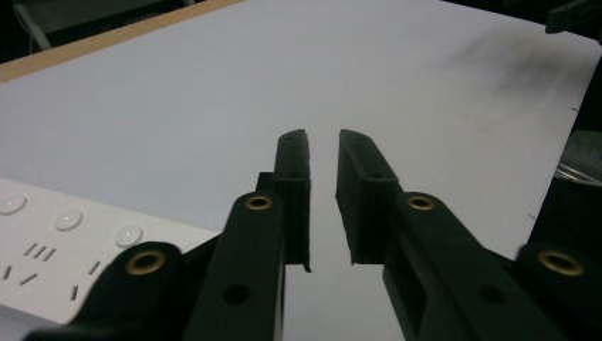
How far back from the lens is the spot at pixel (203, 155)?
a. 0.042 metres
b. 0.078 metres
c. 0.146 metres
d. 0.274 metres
d
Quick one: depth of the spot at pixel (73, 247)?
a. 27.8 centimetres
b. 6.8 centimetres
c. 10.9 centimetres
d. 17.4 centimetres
d
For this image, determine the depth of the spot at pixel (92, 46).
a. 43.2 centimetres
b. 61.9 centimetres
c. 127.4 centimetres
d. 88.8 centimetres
a
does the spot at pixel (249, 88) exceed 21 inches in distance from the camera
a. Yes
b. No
b
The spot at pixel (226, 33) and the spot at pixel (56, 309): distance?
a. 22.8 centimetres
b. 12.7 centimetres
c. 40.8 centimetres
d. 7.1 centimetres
c
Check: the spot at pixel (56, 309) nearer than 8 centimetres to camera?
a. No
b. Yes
a
